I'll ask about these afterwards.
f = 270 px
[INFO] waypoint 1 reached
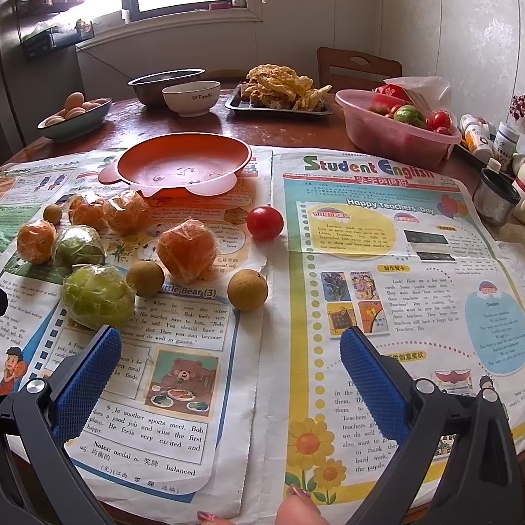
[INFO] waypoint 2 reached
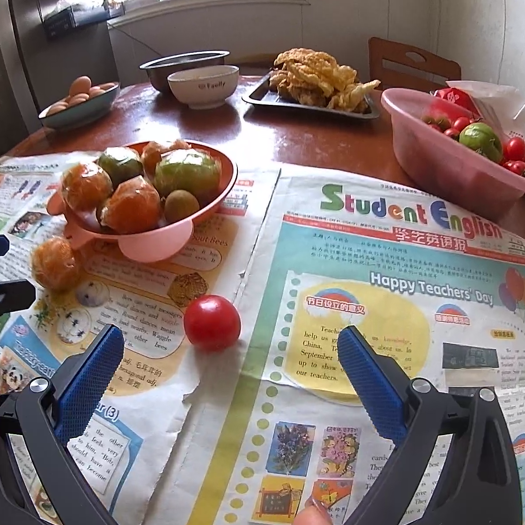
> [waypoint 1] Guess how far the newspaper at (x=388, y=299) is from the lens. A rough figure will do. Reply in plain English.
Roughly 7 inches from the viewpoint.
